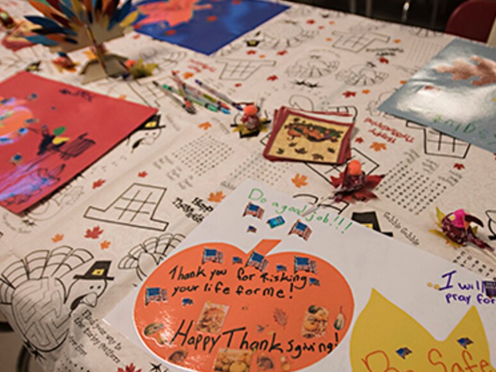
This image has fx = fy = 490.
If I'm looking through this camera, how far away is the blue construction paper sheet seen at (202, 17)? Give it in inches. Somewhere near 40.8in.
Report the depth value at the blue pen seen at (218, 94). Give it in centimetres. The depth is 79.3cm.
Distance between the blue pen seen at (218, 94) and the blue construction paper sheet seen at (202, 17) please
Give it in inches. My estimate is 13.2in.
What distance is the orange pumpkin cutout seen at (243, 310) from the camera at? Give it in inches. Approximately 19.8in.
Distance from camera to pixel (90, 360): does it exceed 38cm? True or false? true
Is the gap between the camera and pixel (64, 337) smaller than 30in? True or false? true
